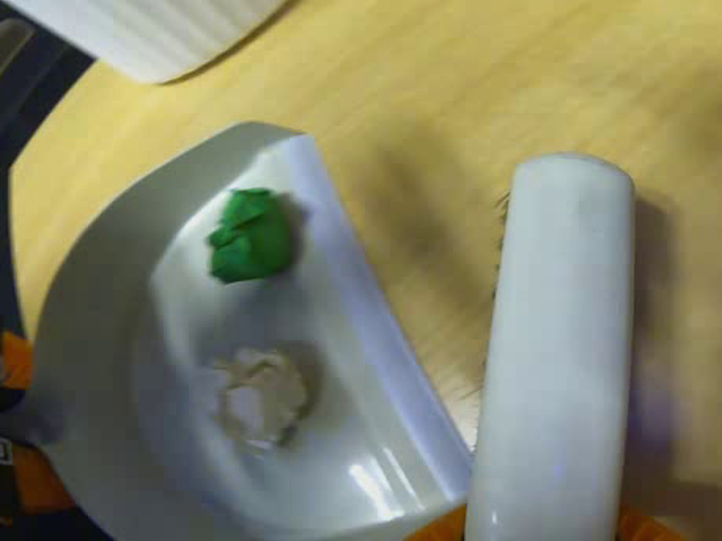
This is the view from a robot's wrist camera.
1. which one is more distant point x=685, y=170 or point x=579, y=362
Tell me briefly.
Point x=685, y=170 is further.
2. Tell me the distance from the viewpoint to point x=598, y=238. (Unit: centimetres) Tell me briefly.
Around 11.6 centimeters.
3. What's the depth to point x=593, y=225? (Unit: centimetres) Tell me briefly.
Roughly 11.7 centimeters from the viewpoint.
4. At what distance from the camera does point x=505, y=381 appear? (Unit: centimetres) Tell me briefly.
It's roughly 11.0 centimeters from the lens.
